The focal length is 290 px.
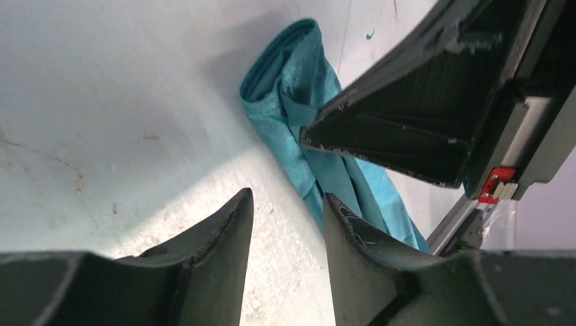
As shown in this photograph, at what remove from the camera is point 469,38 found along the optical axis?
0.10 m

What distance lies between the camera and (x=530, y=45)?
92 millimetres

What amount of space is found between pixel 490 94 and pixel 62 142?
0.17m

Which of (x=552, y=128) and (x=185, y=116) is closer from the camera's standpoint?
(x=552, y=128)

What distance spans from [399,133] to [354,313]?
0.286 ft

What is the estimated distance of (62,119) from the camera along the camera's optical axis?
12.0 cm

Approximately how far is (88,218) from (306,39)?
150 mm

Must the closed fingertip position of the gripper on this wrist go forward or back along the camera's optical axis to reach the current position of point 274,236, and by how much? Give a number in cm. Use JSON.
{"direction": "forward", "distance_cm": 5.3}

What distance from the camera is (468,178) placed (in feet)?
0.41

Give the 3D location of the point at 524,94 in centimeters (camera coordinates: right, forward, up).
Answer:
(7.8, 9.5, 2.3)

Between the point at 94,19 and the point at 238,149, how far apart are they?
0.09 meters

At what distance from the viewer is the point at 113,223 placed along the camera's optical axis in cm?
13.7

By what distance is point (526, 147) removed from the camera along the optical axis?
10.5 centimetres

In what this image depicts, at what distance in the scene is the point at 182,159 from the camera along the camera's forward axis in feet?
0.51

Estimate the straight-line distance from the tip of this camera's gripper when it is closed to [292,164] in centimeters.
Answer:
3.8

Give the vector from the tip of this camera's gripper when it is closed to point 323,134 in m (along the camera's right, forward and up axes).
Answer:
(0.019, 0.002, 0.033)

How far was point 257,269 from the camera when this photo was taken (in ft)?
0.64

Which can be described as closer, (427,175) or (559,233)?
(427,175)

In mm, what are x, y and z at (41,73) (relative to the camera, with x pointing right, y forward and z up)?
(-98, 114, 36)

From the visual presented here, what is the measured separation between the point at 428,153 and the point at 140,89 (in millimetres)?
139

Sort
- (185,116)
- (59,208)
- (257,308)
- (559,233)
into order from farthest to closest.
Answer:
(559,233) → (257,308) → (185,116) → (59,208)

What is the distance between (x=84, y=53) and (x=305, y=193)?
13.8 centimetres

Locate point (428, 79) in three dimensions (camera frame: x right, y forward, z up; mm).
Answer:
(56, 117, 34)

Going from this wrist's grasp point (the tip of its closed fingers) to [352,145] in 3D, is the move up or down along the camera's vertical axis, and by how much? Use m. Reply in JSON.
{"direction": "up", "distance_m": 0.028}

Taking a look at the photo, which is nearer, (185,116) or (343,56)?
(185,116)

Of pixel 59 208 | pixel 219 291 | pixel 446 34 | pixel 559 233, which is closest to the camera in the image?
pixel 219 291

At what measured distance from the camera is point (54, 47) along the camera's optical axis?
0.12m
